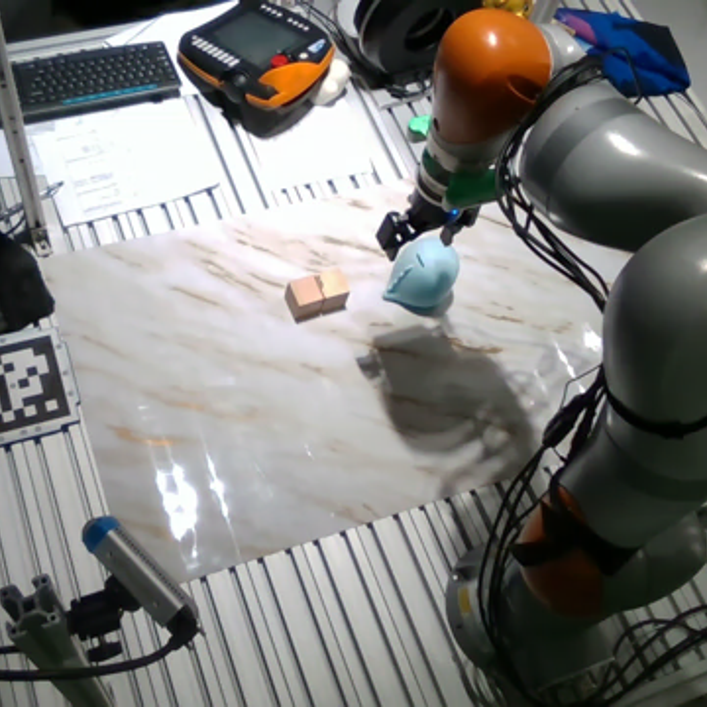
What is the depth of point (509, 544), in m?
1.013
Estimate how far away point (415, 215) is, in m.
1.236
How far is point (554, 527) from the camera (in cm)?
94.7
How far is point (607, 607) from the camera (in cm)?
95.6
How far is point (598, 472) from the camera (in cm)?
90.3
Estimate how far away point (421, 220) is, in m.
1.248
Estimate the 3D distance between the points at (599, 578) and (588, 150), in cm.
43.8
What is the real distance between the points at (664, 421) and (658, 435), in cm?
2.6
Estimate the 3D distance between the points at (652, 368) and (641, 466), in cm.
15.4
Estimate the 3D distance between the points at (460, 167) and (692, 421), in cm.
45.5
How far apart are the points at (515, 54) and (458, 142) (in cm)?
13.7
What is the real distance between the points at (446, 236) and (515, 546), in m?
0.521
